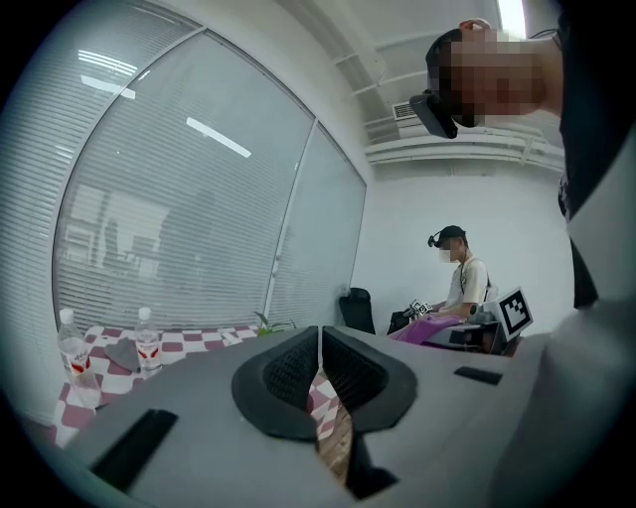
What's the range from the camera to the spot at pixel (220, 247)? Use inches.

25.9 inches

Quick check: how far is the checked desk near (214, 338) from the spot at pixel (274, 266)? Use inches.

20.3 inches

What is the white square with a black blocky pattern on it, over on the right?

It looks like a printed visual marker, similar to a QR-style tag.

Let me know the depth of the spot at pixel (260, 268). Use inches.

33.4 inches

Check: the spot at pixel (353, 297) nearer than 30 inches to camera? Yes or no?

no

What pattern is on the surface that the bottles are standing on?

A red and white checked pattern.

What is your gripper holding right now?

My gripper isn't holding anything.

